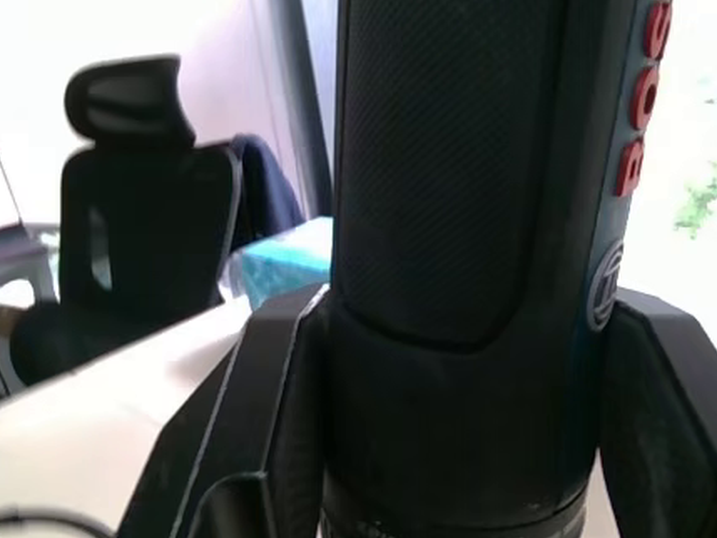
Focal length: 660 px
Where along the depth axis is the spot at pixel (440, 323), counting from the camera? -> ~7.1 centimeters
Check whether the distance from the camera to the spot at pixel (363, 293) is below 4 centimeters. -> Nope
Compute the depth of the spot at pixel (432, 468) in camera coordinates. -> ~7.7 centimeters
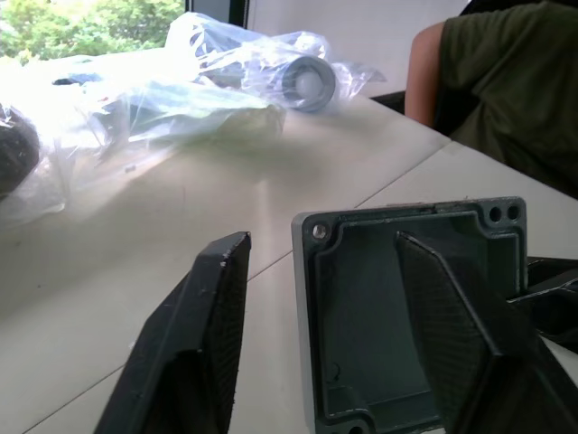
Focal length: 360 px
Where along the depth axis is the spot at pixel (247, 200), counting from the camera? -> ~32.9 centimeters
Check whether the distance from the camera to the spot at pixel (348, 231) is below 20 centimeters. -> Yep
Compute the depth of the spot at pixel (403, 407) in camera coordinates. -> ~10.9 centimeters
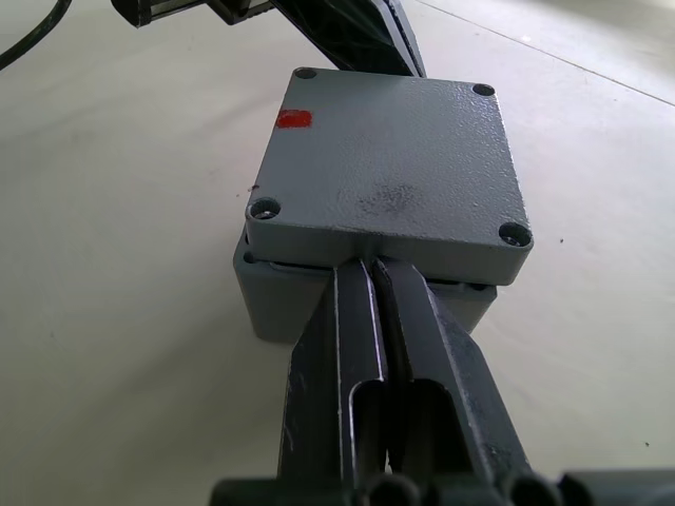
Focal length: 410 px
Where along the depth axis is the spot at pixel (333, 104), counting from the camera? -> ~12.8 centimeters
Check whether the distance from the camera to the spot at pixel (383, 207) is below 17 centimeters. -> Yep
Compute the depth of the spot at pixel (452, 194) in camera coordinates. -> ~10.3 centimeters
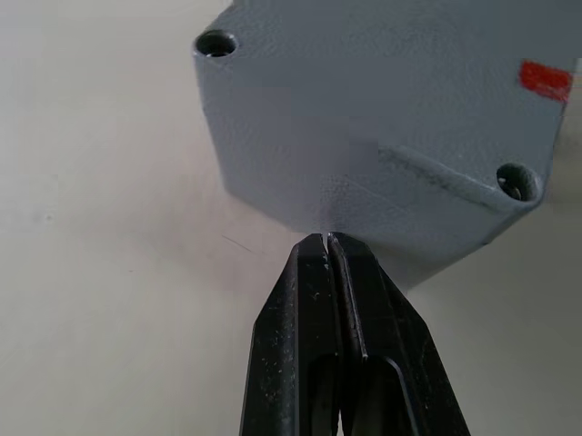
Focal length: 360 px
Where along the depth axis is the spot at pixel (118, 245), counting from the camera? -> ~11.4 centimeters
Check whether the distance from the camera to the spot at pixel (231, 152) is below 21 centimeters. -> Yep
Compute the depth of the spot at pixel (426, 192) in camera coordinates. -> ~6.8 centimeters
